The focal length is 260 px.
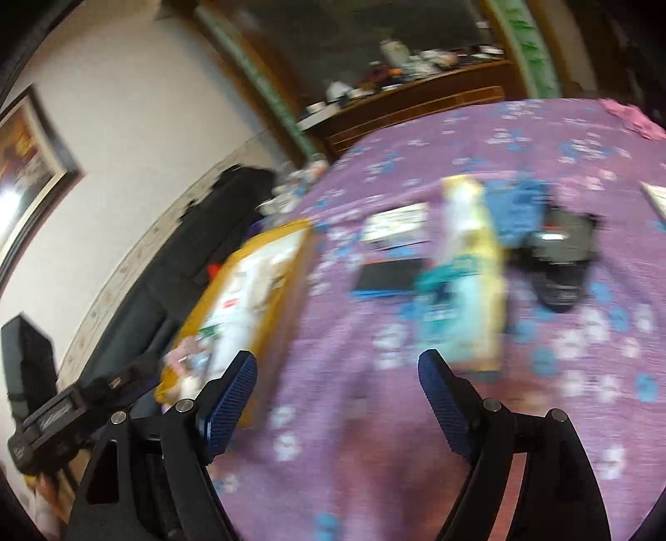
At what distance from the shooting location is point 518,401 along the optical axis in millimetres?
108

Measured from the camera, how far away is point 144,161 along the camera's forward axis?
1040 millimetres

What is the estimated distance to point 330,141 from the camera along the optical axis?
1.325 metres

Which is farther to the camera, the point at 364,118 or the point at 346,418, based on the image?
the point at 364,118

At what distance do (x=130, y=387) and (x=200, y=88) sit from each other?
1959mm

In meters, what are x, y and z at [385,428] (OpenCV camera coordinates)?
(0.032, 0.092, 0.145)

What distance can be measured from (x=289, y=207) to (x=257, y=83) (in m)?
1.054

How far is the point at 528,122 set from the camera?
0.296 m

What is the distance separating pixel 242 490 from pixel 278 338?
0.488ft

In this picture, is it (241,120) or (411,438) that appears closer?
(411,438)

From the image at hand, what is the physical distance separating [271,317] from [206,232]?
44.72 inches

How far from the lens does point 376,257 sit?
0.886 feet

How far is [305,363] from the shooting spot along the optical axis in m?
0.223

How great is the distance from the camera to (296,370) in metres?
0.223

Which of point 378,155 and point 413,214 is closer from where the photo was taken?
point 413,214

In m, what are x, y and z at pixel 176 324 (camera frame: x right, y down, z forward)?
(-0.710, 0.177, 0.973)

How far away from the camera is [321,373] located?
207 millimetres

